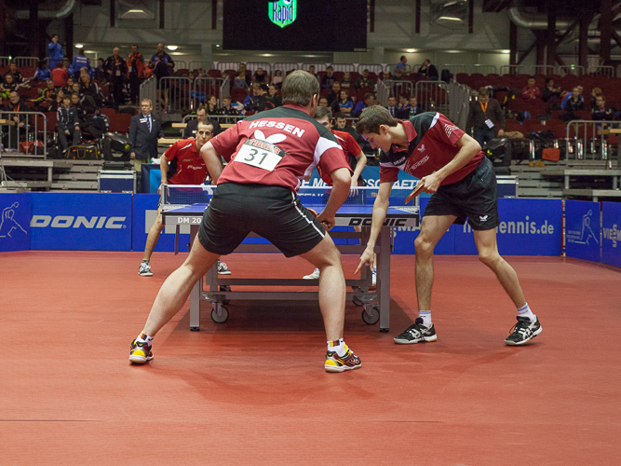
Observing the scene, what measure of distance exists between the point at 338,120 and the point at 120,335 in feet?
29.6

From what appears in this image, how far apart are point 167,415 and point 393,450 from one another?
3.58 feet

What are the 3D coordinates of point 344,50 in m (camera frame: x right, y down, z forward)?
(1.05, -5.55, 21.62)

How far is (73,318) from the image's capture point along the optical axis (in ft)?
19.0

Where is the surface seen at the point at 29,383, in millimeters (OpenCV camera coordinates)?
(-1503, 804, 3829)

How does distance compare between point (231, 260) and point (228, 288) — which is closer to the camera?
point (228, 288)

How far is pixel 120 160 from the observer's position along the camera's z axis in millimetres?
15026

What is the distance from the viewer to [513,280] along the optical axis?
493 cm

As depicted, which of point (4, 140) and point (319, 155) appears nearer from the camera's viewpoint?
point (319, 155)

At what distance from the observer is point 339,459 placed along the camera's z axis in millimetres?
2777

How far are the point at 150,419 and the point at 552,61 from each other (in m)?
26.4

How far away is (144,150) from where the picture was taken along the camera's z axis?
41.9 feet

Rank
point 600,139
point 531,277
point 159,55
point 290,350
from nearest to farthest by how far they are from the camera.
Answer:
point 290,350 < point 531,277 < point 600,139 < point 159,55

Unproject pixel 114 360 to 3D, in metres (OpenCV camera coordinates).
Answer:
(-1.21, 0.78, 4.39)

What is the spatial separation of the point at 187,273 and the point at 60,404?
1042mm

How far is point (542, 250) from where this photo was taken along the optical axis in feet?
37.9

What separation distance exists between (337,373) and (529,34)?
1102 inches

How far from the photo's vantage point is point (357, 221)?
4.97 meters

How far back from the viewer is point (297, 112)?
13.3 feet

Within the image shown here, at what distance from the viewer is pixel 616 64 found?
88.1 feet

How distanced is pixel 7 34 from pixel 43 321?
81.8 feet

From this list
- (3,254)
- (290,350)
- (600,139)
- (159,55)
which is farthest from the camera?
(159,55)

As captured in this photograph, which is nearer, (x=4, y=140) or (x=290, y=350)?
(x=290, y=350)
